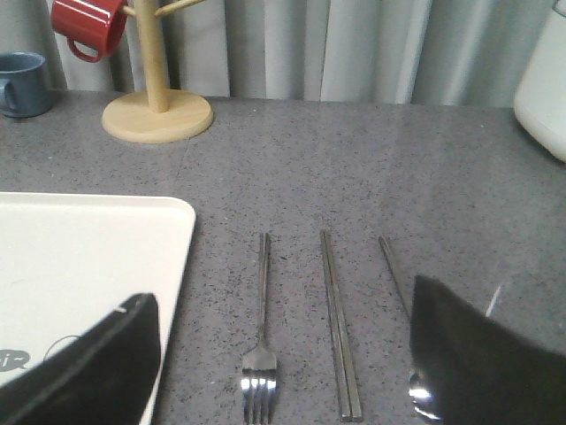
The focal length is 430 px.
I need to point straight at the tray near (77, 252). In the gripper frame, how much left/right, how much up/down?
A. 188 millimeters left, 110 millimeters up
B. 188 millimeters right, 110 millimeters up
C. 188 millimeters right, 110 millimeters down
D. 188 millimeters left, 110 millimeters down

D

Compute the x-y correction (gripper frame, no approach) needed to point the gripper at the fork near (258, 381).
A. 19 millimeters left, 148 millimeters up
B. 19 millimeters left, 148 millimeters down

B

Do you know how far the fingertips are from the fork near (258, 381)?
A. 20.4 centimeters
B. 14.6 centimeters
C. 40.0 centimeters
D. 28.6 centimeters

A

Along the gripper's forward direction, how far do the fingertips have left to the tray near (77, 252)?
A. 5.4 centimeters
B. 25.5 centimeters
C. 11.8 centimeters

B

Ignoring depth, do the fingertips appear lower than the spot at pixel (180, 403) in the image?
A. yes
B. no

B

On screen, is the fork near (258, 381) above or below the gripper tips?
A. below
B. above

A

